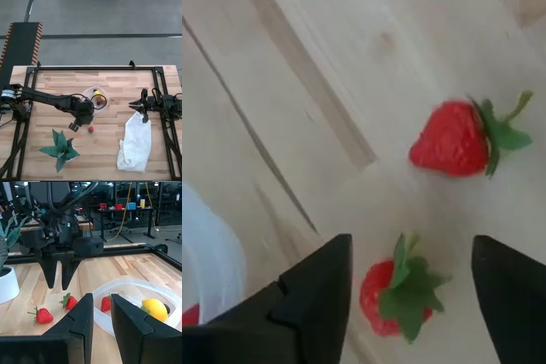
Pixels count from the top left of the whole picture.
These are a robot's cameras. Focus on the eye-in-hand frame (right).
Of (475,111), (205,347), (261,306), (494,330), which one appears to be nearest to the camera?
(205,347)

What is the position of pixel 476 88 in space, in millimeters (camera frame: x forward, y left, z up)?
(169, -52, 43)

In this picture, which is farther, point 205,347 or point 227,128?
point 227,128

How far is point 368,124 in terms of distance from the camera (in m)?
0.177

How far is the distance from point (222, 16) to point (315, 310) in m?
0.175

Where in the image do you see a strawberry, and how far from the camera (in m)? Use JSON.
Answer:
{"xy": [399, 300], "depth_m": 0.140}

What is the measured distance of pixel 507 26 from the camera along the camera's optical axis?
16.8 centimetres

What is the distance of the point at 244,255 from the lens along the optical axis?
0.184 metres

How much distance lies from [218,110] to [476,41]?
0.130m

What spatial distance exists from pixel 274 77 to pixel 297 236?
0.259 feet

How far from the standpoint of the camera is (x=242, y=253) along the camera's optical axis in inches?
7.25

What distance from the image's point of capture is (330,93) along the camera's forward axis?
0.180m

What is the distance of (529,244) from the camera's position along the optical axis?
0.163 m

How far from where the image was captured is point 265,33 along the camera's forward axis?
0.186 m

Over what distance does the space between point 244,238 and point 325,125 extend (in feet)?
0.225

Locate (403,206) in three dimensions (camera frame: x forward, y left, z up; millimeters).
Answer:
(173, -19, -11)

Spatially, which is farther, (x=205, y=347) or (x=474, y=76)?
(x=474, y=76)

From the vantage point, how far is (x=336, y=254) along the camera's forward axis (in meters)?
0.089
